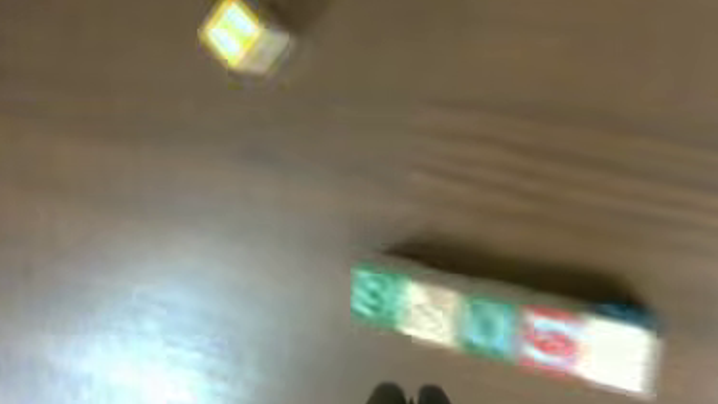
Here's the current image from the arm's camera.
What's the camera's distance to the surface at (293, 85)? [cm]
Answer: 37.2 cm
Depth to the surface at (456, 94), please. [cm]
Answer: 33.0 cm
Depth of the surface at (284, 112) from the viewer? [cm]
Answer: 37.6 cm
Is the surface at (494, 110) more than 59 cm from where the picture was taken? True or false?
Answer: false
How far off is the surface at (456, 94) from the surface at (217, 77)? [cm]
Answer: 15.6 cm
